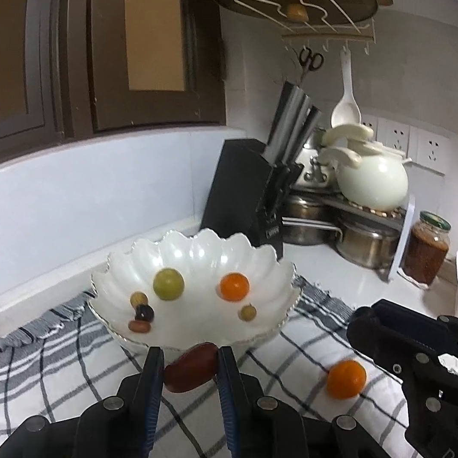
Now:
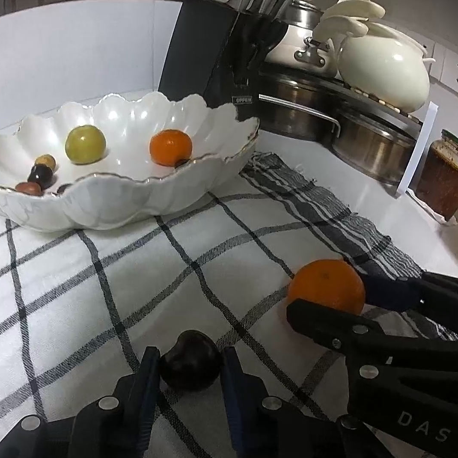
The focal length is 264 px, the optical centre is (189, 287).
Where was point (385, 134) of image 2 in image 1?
[376, 235]
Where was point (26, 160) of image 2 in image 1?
[122, 296]
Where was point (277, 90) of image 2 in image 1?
[291, 210]
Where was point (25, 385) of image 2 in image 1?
out of view
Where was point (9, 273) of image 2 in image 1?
hidden
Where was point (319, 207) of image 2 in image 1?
[335, 316]
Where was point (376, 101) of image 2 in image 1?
[368, 211]
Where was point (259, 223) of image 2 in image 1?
[302, 339]
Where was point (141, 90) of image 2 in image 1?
[187, 218]
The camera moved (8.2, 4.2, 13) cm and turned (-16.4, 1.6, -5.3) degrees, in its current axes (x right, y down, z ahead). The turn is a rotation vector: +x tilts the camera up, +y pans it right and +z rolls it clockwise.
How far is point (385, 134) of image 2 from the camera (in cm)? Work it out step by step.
Same point in image 1: (376, 235)
Lens distortion: too large to triangulate
Depth by eye ≈ 26.0 cm
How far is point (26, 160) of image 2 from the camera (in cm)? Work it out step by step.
Same point in image 1: (122, 296)
Lens distortion: too large to triangulate
Depth by eye ≈ 23.8 cm
